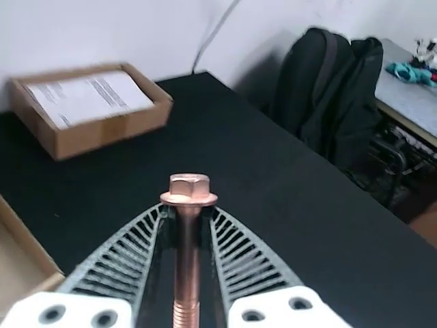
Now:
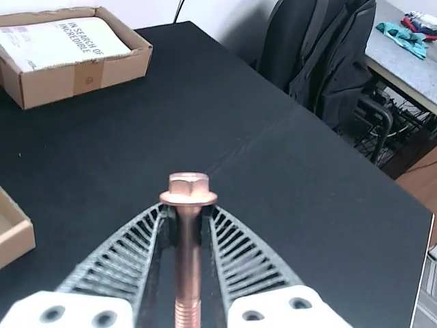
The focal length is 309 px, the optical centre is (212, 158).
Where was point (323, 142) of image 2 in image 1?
[336, 188]
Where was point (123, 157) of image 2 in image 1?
[144, 206]
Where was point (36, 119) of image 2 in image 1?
[66, 169]
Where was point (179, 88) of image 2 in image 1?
[197, 136]
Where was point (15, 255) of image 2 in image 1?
hidden
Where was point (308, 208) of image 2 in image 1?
[323, 257]
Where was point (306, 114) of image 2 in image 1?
[318, 159]
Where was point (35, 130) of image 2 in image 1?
[65, 180]
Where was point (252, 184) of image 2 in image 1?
[266, 231]
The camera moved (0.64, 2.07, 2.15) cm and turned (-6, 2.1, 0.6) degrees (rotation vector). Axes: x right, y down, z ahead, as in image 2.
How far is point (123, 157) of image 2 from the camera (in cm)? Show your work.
Same point in image 1: (144, 206)
Lens distortion: small
With the camera's turn undone = (144, 206) rotated by (6, -2.1, -0.6) degrees = (133, 174)
Parallax in y = 174 − 157 = 17 px
Pixels from centre = 174 − 158 = 16 px
Depth = (focal length × move down − pixels from centre × move ahead) ÷ parallax = (309 × 2.07 − 16 × 2.15) ÷ 17 = (639.63 − 34.4) ÷ 17 = 605.23 ÷ 17 = 35.6 cm
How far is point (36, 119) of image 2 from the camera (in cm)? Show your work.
Same point in image 1: (66, 169)
Lens distortion: small
With the camera's turn undone = (66, 169) rotated by (6, -2.1, -0.6) degrees = (52, 138)
Parallax in y = 138 − 119 = 19 px
Pixels from centre = 138 − 158 = -20 px
Depth = (focal length × move down − pixels from centre × move ahead) ÷ parallax = (309 × 2.07 − (-20) × 2.15) ÷ 19 = (639.63 − (-43)) ÷ 19 = 682.63 ÷ 19 = 35.9 cm
